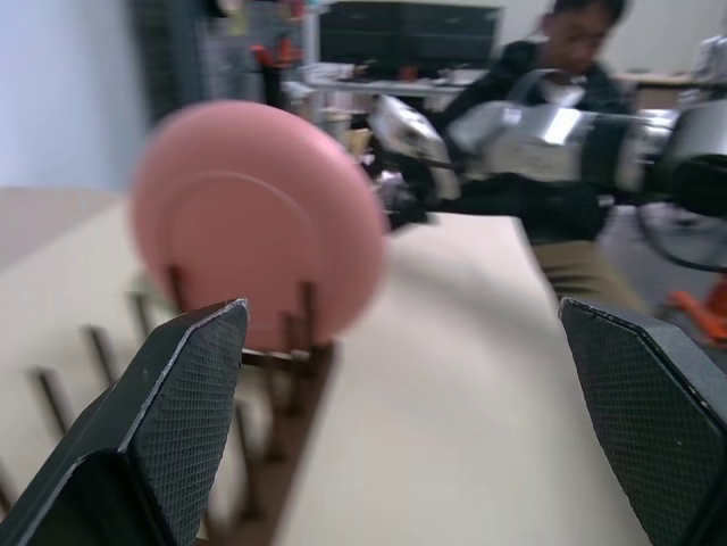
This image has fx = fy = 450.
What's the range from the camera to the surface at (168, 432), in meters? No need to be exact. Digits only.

0.06

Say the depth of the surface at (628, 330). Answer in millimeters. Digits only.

78

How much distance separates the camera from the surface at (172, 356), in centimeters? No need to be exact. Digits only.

7

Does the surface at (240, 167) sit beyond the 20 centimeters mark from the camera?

Yep

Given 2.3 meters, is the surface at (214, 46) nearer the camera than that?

Yep

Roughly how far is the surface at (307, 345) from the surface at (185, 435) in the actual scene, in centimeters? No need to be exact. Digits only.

27

